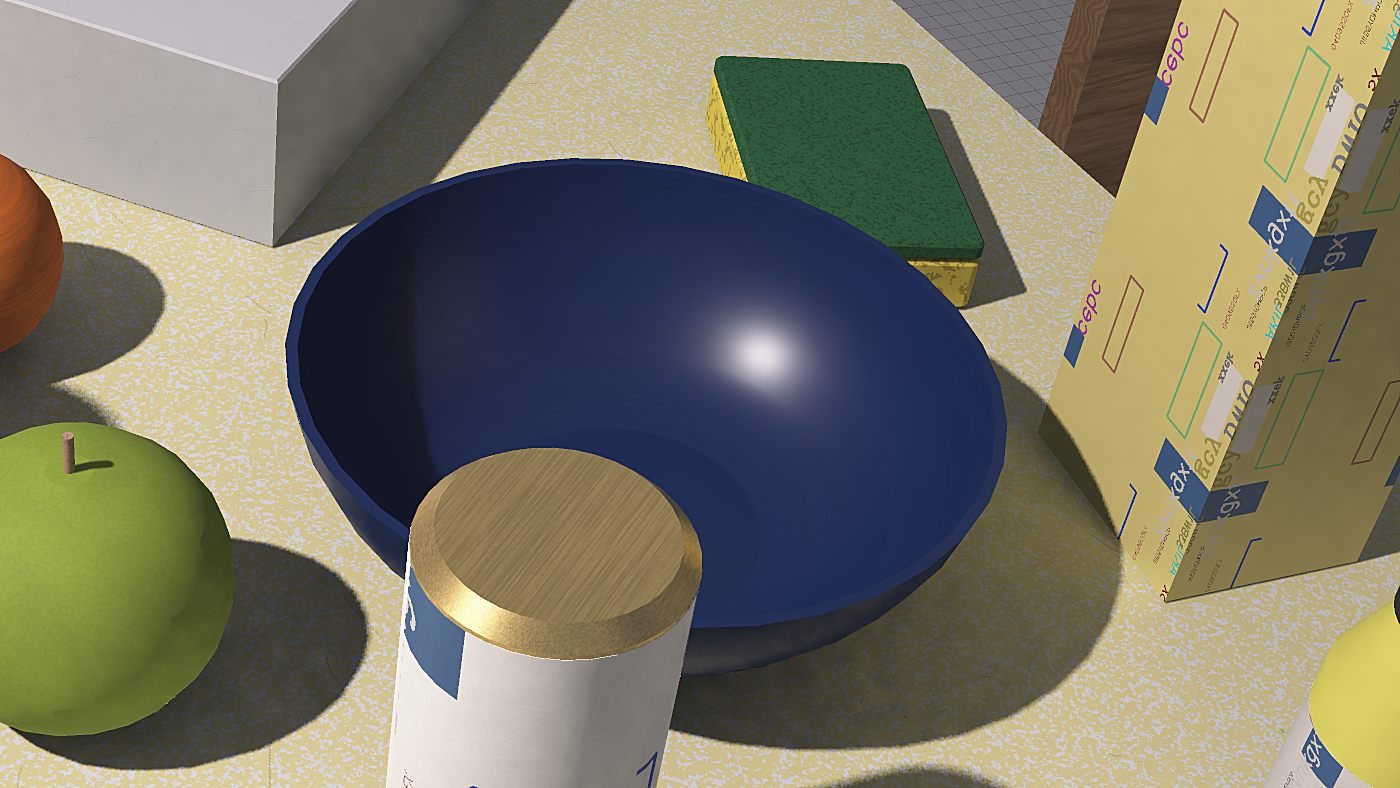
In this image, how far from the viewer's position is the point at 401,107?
728 mm

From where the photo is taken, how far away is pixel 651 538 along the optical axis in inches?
15.41

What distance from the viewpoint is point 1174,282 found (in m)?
0.57

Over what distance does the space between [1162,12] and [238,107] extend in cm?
136.7

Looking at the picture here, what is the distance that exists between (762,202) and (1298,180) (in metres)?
0.16

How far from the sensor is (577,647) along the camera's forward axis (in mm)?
372

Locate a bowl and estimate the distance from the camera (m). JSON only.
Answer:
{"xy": [663, 376], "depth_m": 0.624}

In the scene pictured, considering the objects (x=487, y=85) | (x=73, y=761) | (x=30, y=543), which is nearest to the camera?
(x=30, y=543)

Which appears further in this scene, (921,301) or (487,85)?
(487,85)

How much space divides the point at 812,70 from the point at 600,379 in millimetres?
170

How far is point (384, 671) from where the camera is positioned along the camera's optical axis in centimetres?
53.6

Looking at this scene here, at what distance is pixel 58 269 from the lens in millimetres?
590

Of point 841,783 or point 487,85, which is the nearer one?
point 841,783

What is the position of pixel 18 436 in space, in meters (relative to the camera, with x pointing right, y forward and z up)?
(-0.154, 0.491, -0.010)

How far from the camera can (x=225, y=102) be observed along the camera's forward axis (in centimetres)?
63.1

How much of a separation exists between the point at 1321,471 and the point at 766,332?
0.518 ft

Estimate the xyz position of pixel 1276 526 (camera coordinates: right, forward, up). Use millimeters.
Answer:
(158, 595, -36)

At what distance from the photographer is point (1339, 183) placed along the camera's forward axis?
0.51 metres
